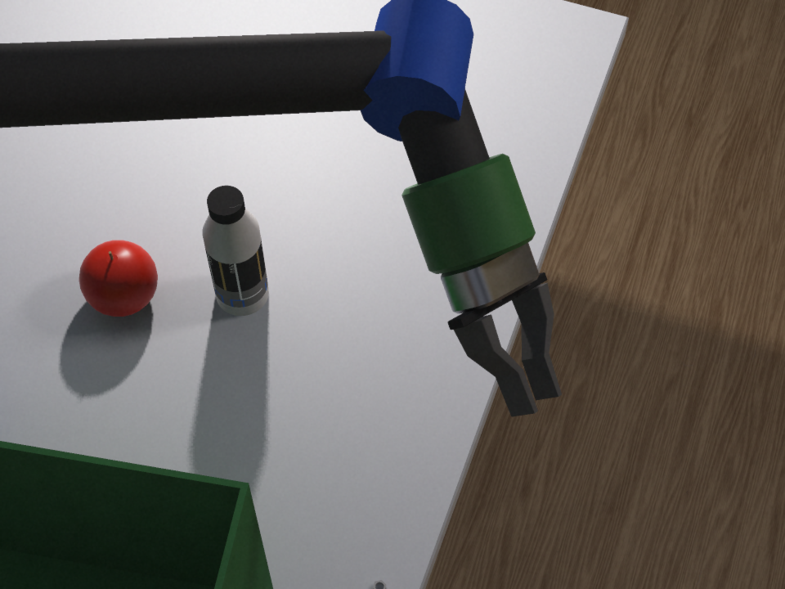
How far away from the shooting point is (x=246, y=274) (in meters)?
1.096

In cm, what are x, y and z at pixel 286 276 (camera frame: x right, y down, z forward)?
(-9.7, -1.6, 117.3)

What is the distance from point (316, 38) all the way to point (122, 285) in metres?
0.389

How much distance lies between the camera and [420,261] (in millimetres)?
1182

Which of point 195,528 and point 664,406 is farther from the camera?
point 664,406

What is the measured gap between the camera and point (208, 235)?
106.3cm

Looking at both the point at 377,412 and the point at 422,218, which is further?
the point at 377,412

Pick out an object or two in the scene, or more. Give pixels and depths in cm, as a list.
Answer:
- bottle [235,253]: 106.5 cm

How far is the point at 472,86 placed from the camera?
1.292 meters

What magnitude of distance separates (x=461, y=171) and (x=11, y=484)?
1.272 feet

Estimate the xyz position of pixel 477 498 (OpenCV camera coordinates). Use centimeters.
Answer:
(11.8, 28.1, 176.8)

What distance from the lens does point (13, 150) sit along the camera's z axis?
1248 mm

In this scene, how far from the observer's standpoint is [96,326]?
3.755 ft

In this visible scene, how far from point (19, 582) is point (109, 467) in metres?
0.242

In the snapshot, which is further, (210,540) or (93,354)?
(93,354)

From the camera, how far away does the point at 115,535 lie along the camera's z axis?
37.52 inches

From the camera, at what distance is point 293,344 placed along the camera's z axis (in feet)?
3.725

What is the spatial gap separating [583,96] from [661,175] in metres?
0.810
